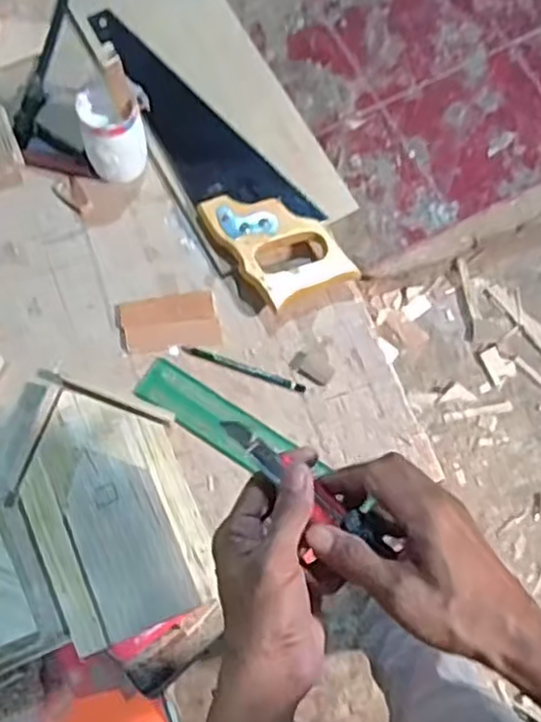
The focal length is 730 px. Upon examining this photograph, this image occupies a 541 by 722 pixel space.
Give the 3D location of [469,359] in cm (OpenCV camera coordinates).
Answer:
(39.8, -0.2, 148.3)

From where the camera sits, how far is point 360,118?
1526 mm

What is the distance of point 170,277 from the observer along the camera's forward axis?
2.438ft

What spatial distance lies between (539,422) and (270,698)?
1172 millimetres

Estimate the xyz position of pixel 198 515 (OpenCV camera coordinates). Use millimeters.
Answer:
(-67, 143, 661)

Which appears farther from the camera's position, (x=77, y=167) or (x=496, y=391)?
(x=496, y=391)

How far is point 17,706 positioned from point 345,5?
1500 millimetres

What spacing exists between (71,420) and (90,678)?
43.5 cm

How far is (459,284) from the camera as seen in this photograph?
1.51 meters

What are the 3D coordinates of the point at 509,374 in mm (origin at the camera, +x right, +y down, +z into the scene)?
(472, 29, 1467)

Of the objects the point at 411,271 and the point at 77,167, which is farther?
the point at 411,271

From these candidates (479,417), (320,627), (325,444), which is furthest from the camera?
(479,417)

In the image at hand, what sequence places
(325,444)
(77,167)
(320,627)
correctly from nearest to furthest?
(320,627), (325,444), (77,167)

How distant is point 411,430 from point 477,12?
4.131 ft

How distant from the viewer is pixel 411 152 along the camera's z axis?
1503mm

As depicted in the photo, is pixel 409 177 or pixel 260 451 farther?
pixel 409 177

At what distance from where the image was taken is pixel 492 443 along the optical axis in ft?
4.69

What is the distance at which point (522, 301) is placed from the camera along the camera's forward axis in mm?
1513

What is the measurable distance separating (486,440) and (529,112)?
0.67 metres

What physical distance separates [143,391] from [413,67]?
1.16m

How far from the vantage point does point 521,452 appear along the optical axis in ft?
4.66

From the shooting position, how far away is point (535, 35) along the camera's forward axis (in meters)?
1.60

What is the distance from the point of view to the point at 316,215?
30.11 inches
